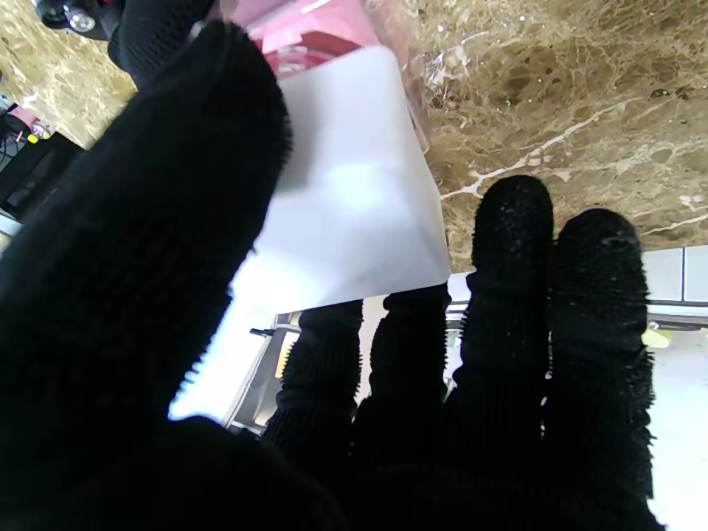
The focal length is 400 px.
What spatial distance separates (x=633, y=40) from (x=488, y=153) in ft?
0.52

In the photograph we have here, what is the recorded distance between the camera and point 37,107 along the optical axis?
662mm

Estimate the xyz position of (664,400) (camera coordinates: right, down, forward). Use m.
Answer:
(0.365, 0.159, 0.452)

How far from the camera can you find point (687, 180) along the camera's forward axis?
36.9 centimetres

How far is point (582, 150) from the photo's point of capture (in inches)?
15.05

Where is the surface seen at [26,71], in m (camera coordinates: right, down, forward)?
(-0.465, -0.275, 0.591)

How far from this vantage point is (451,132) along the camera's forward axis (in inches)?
16.44

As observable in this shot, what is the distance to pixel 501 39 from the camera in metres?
0.32

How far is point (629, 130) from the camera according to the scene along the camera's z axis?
347 mm

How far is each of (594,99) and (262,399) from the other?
88.8 cm

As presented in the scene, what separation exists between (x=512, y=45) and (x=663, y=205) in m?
0.24

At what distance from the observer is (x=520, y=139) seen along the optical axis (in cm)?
39.6

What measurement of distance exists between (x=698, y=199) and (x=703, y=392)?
225mm

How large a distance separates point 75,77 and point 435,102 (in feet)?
1.64

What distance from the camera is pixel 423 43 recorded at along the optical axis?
34.6 cm

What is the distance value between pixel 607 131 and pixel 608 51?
0.08 metres

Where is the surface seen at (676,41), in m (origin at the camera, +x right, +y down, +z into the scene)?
(0.232, -0.161, 0.278)

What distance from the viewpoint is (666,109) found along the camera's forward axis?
1.052ft
